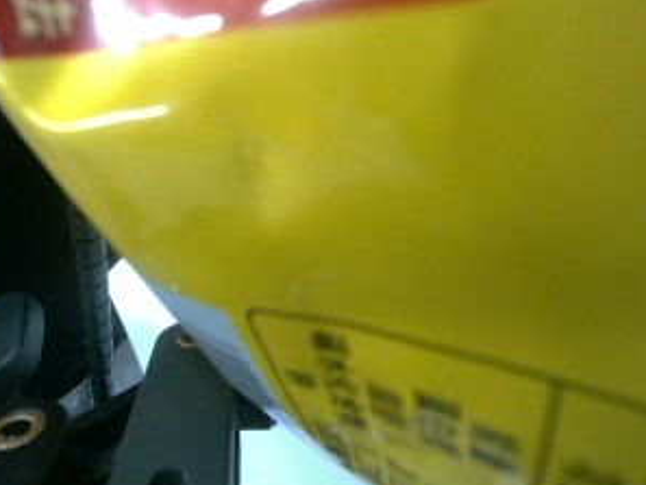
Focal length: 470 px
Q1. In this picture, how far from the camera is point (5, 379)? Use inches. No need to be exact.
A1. Its depth is about 10 inches.

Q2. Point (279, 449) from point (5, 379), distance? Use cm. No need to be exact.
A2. I'd say 17 centimetres.

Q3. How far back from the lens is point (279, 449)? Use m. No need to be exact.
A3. Looks like 0.23 metres.

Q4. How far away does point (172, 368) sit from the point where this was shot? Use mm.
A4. It's about 83 millimetres away.

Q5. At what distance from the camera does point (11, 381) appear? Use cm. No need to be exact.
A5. About 27 centimetres.

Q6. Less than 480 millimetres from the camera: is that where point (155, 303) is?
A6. yes

